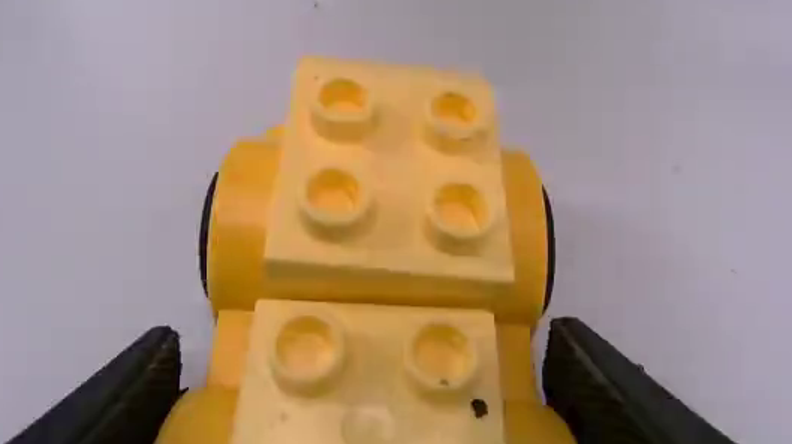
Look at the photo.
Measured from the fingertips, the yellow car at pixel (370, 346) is 22 mm away.
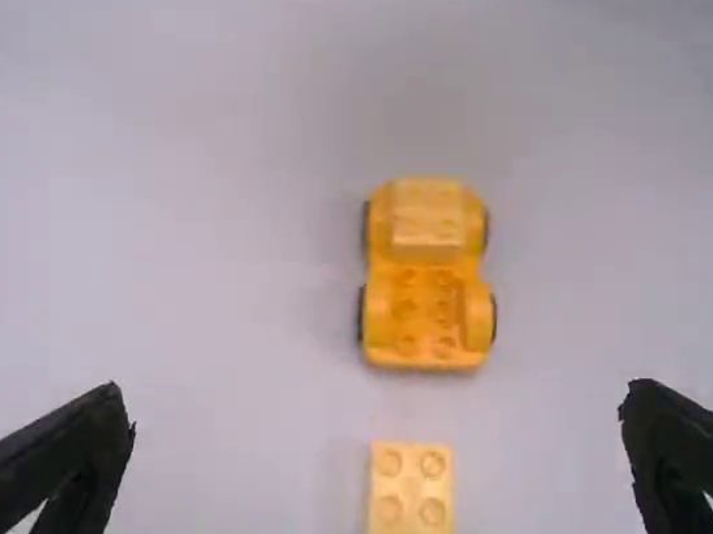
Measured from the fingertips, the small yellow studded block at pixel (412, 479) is 117 mm away.
